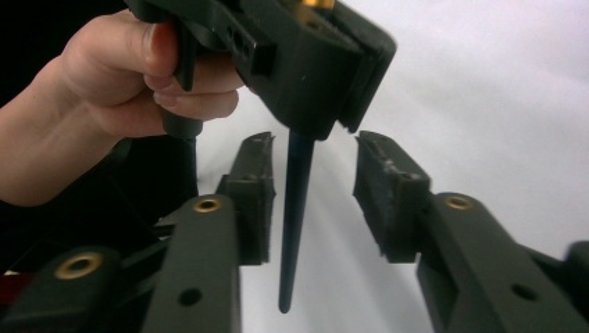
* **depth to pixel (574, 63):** 16.9 centimetres
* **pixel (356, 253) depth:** 17.5 centimetres
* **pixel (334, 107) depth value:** 6.3 centimetres
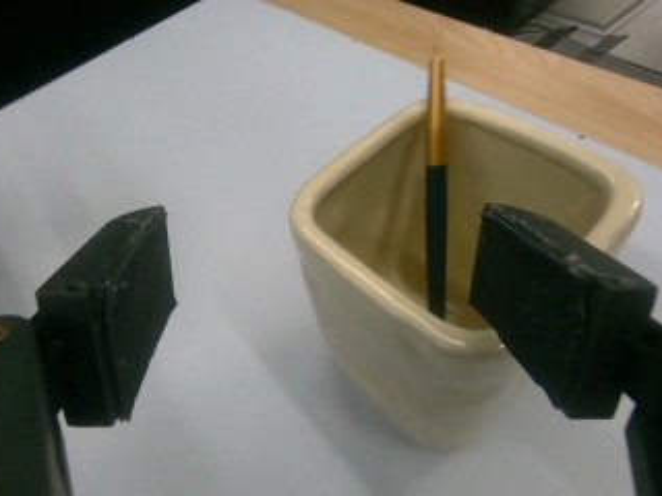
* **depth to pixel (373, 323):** 13.4 centimetres
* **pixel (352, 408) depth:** 21.0 centimetres
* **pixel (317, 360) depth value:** 22.5 centimetres
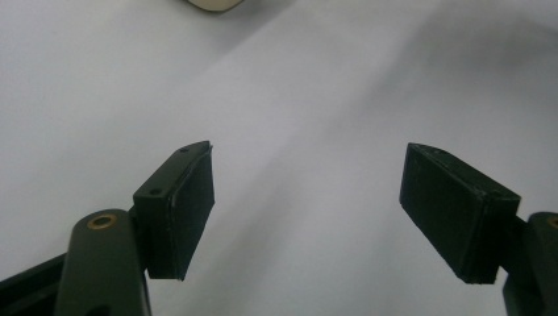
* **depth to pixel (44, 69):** 18.6 centimetres
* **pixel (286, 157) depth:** 18.2 centimetres
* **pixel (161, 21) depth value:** 22.1 centimetres
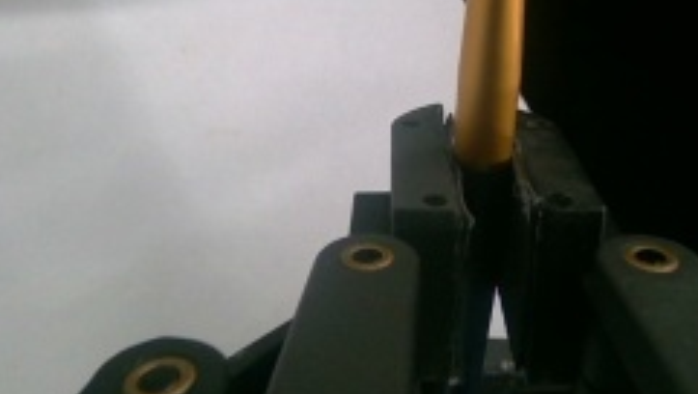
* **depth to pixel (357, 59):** 32.0 centimetres
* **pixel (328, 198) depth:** 26.0 centimetres
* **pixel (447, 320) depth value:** 8.1 centimetres
